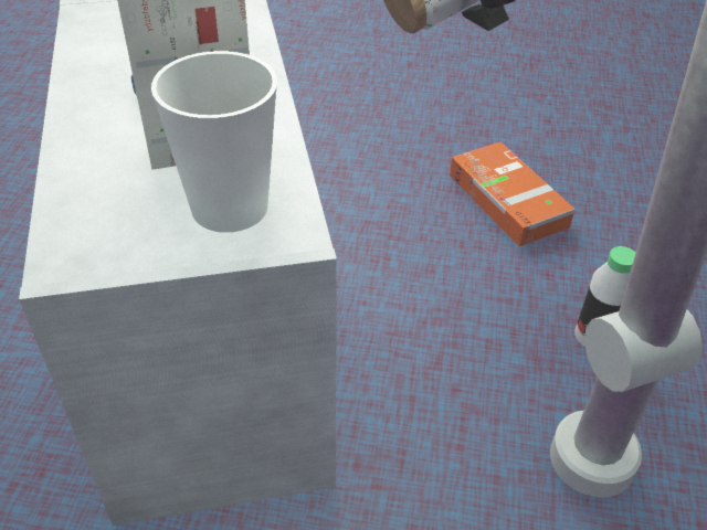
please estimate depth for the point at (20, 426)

33.4 inches

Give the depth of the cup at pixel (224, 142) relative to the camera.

20.6 inches

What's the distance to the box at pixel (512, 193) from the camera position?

43.1 inches

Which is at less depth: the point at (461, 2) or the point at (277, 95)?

The point at (277, 95)

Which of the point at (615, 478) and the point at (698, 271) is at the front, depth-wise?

The point at (698, 271)

